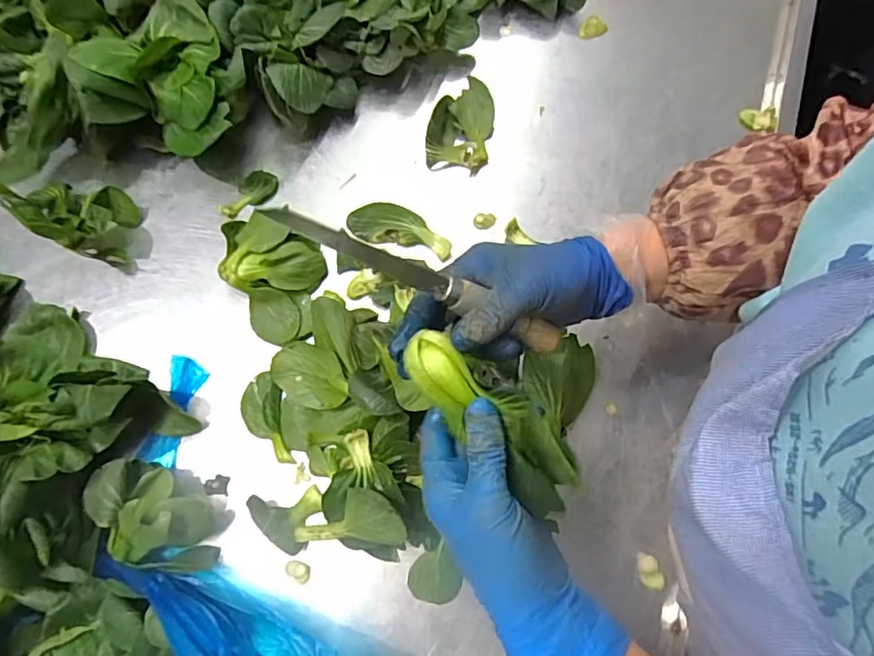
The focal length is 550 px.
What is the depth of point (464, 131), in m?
0.534
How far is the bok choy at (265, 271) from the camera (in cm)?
50.1
